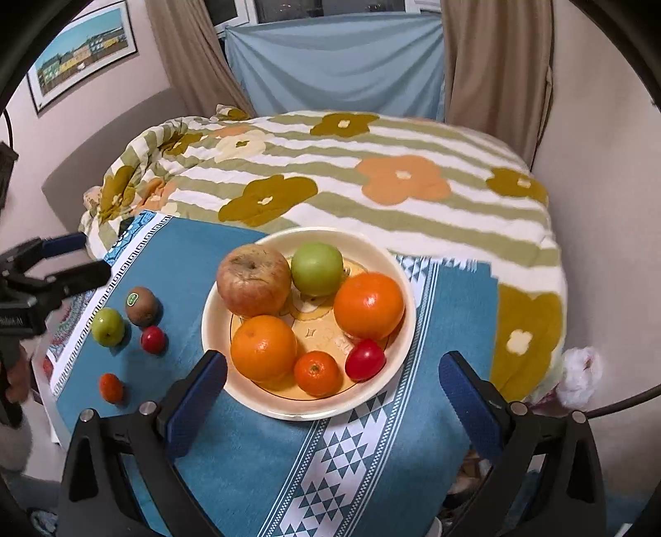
How far away from the viewer does pixel (344, 478) sit? -> 16.2 cm
From pixel (344, 478), how far is pixel (538, 374)? -> 42.2 cm
what is distance of pixel (380, 138) to the camera -> 81.9 cm
What's the extra depth of pixel (300, 216) beyond pixel (248, 421)? -> 41.3 cm
What depth would a depth sensor at the camera report for pixel (227, 141)? -> 95.1 cm
Estimate the distance from the camera to pixel (538, 374). -> 33.8 cm
